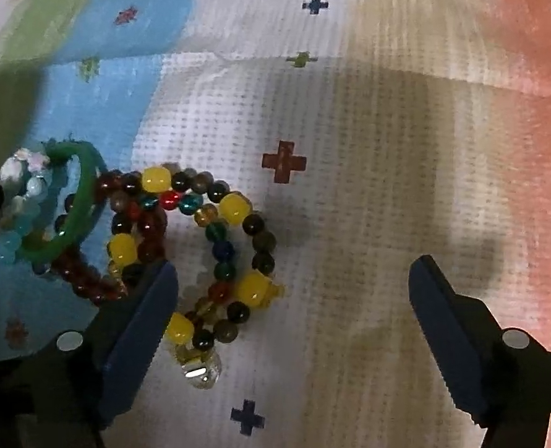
I want to know how far pixel <472, 385> is from pixel <305, 338>. I need it in mm.
91
What distance separates pixel <459, 429> from the camera (mm)?
132
how far apart pixel <243, 351> and pixel <110, 33>
I need it in mm.
229
What margin of depth does pixel <110, 33> have over pixel <268, 43> (mm)?
32
Quick one: depth of pixel <243, 351> (mm)?
156
